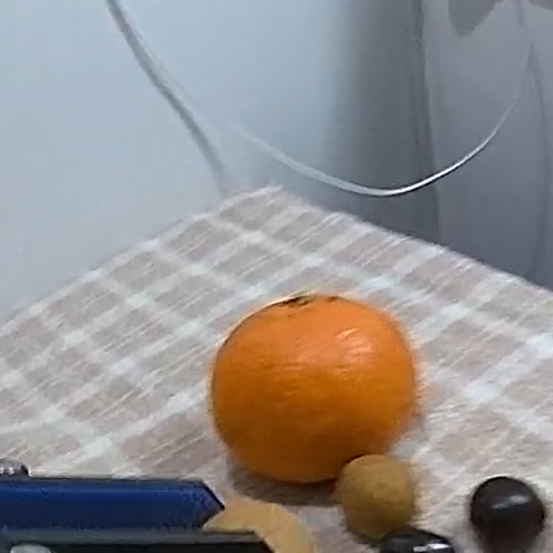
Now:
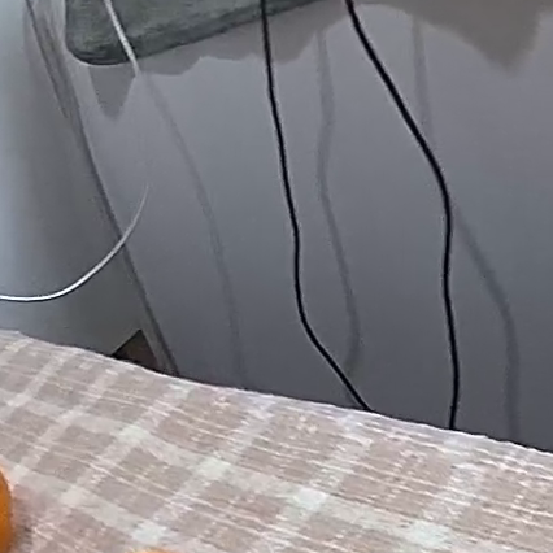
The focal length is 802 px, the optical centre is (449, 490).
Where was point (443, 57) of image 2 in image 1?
out of view
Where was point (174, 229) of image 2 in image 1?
[501, 161]
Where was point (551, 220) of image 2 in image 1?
out of view
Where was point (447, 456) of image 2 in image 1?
out of view
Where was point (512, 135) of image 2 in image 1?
out of view
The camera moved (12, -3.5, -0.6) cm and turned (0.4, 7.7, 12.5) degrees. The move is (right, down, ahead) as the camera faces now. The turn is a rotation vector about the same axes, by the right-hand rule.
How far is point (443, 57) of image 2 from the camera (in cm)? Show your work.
Same point in image 1: out of view, so can't triangulate
Estimated depth ≈ 37.5 cm
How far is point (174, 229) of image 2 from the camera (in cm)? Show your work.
Same point in image 1: (501, 161)
Lens distortion: too large to triangulate
Estimated depth ≈ 55.9 cm
